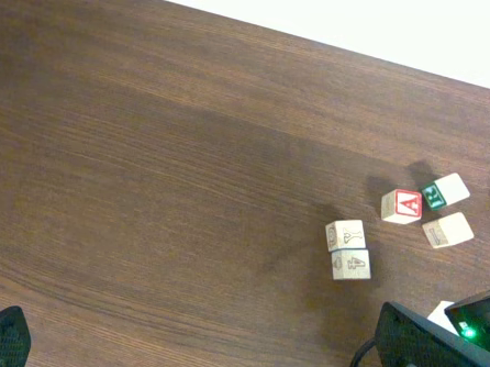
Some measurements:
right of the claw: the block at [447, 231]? yes
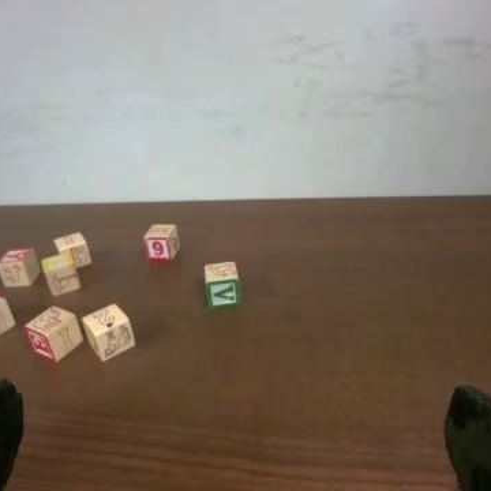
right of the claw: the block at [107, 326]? no
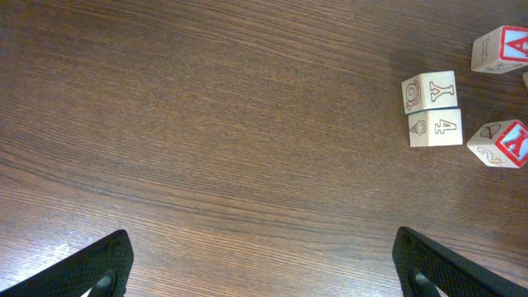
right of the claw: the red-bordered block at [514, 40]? yes
